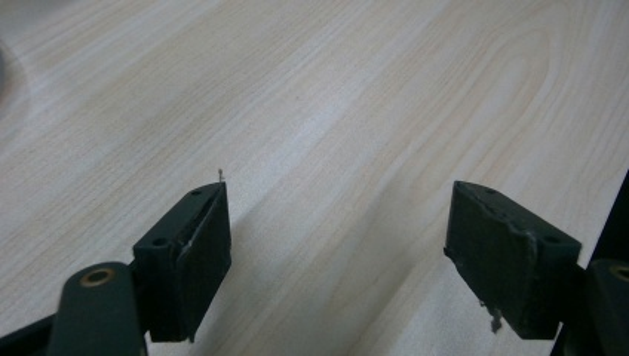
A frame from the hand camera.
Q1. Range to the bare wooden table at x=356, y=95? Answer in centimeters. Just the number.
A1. 14.0

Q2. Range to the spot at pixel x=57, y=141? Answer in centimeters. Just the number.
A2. 11.9

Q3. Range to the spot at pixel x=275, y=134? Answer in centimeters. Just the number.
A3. 13.0

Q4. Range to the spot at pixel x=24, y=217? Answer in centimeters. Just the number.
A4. 10.9

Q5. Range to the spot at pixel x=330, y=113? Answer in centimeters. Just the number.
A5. 13.6

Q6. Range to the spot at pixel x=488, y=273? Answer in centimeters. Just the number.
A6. 7.6

